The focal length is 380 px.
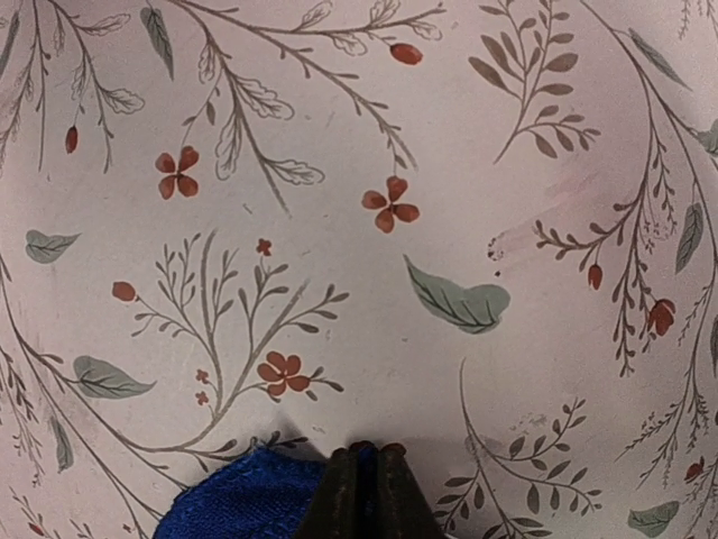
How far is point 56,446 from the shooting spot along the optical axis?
3.86 inches

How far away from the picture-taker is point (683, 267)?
0.287ft

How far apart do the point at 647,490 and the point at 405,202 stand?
135mm

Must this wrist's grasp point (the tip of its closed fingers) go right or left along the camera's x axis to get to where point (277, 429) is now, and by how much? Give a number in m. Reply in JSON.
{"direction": "left", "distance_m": 0.023}

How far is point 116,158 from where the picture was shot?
8.8 cm

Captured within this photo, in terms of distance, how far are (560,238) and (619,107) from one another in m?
0.043

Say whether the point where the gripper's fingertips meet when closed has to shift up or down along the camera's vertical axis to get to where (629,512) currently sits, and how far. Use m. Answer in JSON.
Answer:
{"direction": "down", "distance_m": 0.039}

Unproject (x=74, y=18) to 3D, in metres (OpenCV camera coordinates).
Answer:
(-0.095, -0.082, 0.083)

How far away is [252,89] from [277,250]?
0.134ft

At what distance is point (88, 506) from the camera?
0.101 meters

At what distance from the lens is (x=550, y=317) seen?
9.0 centimetres

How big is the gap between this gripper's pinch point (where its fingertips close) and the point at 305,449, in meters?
0.017

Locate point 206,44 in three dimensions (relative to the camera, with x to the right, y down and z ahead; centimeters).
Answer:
(-4.1, -5.9, 8.4)

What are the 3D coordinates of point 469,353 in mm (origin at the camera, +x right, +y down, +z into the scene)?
(27, 21, 91)

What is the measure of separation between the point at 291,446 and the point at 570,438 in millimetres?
81

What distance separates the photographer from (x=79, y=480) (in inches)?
3.91

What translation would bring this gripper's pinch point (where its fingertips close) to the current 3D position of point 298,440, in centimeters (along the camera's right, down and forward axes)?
(-1.8, -0.6, 0.1)

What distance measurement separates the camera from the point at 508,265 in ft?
0.291

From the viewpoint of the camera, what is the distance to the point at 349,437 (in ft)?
0.308

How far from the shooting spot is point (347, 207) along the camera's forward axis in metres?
0.088

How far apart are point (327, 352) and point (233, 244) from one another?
0.035 meters

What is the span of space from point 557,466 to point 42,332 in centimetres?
16.8
